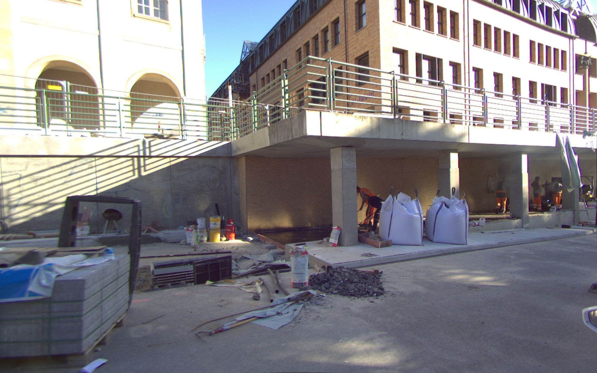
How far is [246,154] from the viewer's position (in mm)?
10461

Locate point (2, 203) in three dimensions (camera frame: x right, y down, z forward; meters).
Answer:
(-7.58, 0.35, 7.78)

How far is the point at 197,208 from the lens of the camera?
10266mm

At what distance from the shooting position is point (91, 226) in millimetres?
8624

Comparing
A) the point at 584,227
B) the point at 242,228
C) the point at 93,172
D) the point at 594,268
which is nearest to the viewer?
the point at 594,268

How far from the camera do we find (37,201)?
814cm

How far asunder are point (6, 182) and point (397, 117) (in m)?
10.1

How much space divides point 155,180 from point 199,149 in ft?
5.50

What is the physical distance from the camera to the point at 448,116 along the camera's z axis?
29.8 ft

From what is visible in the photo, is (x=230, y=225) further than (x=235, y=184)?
No

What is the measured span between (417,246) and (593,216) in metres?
11.3

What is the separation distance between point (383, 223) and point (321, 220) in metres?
4.32

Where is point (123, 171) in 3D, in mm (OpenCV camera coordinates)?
(-5307, -501, 9151)

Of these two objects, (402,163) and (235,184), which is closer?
(235,184)

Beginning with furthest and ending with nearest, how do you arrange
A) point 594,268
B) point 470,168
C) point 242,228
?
point 470,168 → point 242,228 → point 594,268

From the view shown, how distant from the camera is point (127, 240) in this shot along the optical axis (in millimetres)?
8574

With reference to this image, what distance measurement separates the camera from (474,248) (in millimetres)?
7460

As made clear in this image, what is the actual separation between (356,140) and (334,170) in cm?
89

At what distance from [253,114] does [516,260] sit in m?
7.43

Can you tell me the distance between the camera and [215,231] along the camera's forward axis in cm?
918

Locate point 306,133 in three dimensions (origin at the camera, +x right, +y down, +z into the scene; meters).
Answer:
(0.13, -1.14, 6.53)

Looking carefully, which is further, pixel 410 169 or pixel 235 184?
pixel 410 169

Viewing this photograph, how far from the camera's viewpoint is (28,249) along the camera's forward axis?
7.40 metres
